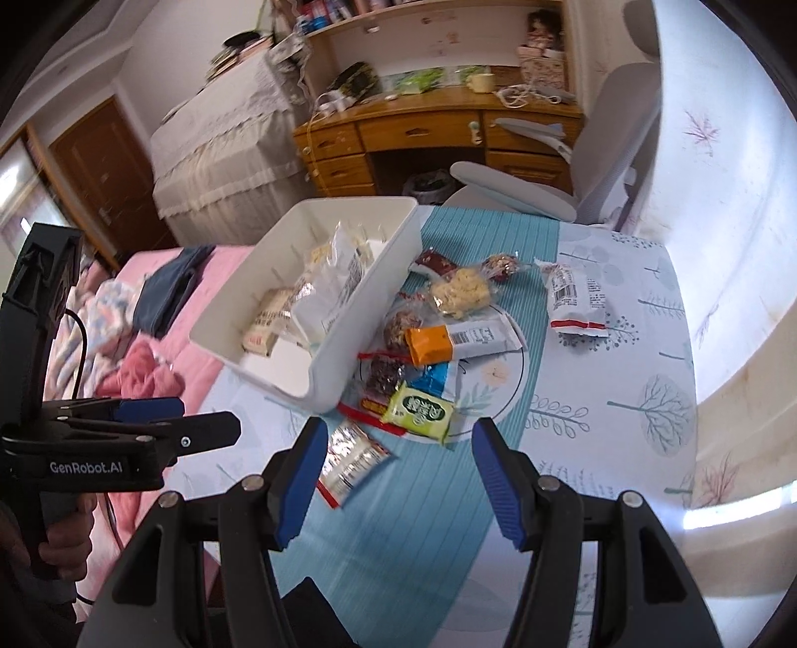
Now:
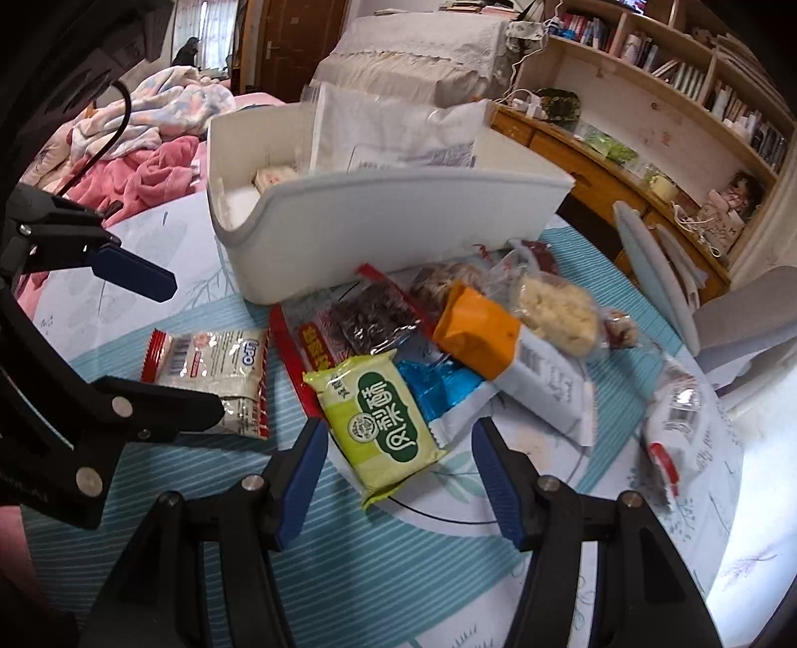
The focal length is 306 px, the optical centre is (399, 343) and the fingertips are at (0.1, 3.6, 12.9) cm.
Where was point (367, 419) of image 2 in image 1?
[418, 415]
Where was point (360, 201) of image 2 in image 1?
[340, 337]
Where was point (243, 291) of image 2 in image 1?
[319, 412]
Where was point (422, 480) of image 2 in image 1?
[456, 419]
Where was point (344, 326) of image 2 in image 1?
[377, 389]
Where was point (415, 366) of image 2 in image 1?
[417, 379]
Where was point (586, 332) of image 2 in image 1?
[481, 293]
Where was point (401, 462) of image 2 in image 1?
[442, 419]
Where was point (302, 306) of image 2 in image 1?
[351, 395]
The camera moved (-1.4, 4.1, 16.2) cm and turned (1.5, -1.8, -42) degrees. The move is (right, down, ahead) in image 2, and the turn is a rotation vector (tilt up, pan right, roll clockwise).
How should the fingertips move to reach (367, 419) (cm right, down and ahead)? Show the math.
Same point in image 1: (418, 415)
Lens distortion: small
With the camera's turn undone = (418, 415) rotated by (-1.5, 1.8, 42) degrees = (371, 420)
Parallax in x = 371 - 367 = 4 px, too small to triangulate
Estimated depth: about 13.5 cm
Right of the camera = (x - centre x) * depth / focal length = (367 - 399) * 13.5 / 306 = -1.4 cm
Down from the camera = (y - centre y) * depth / focal length = (419 - 343) * 13.5 / 306 = 3.4 cm
From the fingertips = (right, down, depth) - fingertips = (-1.4, 3.4, 13.5) - (0.1, 3.6, 12.9) = (-1.5, -0.2, 0.6) cm
If I closed now, would that point be between the fingertips? maybe
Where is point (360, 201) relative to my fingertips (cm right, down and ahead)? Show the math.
Same point in image 1: (340, 337)
Lens distortion: too large to triangulate
Estimated depth: about 15.0 cm
Right of the camera: about -2.1 cm
Down from the camera: about -7.6 cm
From the fingertips = (right, down, depth) - fingertips = (-2.1, -7.6, 15.0) - (0.1, 3.6, 12.9) = (-2.2, -11.2, 2.1) cm
If I closed now, would that point be between the fingertips? no
